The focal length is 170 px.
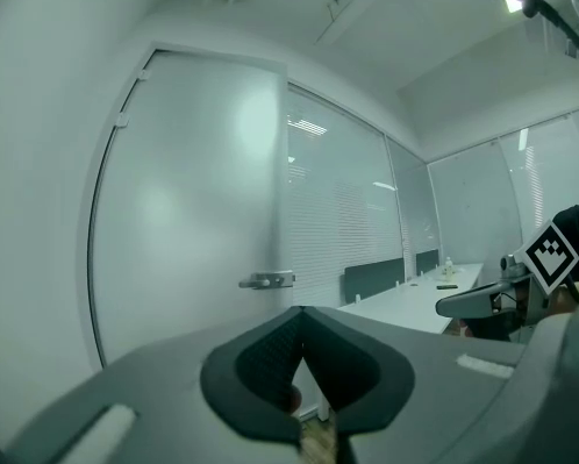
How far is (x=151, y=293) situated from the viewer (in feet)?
2.030

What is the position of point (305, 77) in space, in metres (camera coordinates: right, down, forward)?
(0.108, -1.265, 1.126)

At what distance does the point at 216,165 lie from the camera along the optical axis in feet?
2.597

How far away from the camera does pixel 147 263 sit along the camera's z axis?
623 millimetres

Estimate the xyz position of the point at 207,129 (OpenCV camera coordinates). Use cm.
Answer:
(-42.8, -51.6, 77.4)

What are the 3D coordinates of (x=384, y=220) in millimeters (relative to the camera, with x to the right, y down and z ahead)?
(809, -94, 1367)

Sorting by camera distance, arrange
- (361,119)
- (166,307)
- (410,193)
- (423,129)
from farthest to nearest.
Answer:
(423,129)
(410,193)
(361,119)
(166,307)

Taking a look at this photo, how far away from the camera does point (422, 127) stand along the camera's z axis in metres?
2.029

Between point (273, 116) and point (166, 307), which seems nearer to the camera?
point (166, 307)

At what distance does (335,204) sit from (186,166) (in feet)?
2.910

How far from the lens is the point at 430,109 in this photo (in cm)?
184.5

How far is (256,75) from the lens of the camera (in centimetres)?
92.3

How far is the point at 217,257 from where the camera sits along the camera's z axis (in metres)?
0.764

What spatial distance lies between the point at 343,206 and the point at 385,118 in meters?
1.477

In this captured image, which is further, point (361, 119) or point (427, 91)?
point (427, 91)

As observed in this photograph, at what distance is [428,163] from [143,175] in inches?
126.58

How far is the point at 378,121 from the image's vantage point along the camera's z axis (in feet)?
5.074

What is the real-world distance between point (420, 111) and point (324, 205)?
107.46 inches

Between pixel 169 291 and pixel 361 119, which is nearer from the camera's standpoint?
pixel 169 291

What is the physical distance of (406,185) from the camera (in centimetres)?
164.5

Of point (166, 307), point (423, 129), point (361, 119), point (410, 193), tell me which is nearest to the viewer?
point (166, 307)

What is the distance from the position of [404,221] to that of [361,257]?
2.492 ft

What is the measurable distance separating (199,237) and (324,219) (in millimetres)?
711
